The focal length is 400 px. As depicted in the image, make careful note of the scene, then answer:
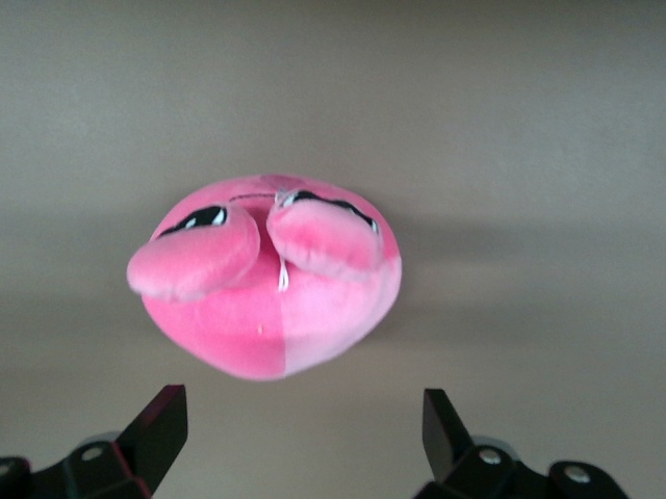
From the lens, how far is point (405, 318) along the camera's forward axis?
1.258 ft

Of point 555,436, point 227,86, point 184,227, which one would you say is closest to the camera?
point 184,227

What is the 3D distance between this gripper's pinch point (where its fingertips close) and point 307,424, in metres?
0.264

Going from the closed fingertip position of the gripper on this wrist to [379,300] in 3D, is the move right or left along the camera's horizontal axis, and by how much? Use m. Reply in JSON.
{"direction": "right", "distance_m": 0.041}

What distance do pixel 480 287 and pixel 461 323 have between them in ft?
0.129

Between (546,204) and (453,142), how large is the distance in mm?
105

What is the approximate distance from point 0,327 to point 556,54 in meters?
0.556

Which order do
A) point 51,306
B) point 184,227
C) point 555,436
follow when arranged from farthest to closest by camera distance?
point 555,436, point 51,306, point 184,227

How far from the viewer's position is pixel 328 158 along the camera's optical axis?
0.352 metres

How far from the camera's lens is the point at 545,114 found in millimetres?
352

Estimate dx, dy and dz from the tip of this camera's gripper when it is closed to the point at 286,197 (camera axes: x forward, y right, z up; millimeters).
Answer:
(33, -13, 86)

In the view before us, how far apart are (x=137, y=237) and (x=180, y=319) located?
0.142m

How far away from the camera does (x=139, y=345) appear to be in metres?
0.379

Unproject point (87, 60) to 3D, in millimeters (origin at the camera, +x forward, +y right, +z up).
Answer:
(329, -204, 157)

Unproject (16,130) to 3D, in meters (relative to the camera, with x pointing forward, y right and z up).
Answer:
(0.337, -0.270, 0.102)

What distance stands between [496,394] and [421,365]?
8.5 centimetres

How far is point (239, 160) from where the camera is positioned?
349 millimetres

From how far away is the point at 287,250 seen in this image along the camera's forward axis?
18.4cm

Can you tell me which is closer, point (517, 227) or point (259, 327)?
point (259, 327)

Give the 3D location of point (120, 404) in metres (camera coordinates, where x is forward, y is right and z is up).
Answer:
(0.390, -0.211, -0.150)

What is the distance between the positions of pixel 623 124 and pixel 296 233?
1.123 ft

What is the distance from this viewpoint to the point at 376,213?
1.160ft

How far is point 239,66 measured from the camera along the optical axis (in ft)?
1.097

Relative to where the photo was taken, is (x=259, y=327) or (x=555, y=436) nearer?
(x=259, y=327)

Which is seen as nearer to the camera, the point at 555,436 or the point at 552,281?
the point at 552,281

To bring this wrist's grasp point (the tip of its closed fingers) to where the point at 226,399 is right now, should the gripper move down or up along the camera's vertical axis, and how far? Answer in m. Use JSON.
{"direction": "down", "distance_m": 0.086}

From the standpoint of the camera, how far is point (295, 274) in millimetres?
233
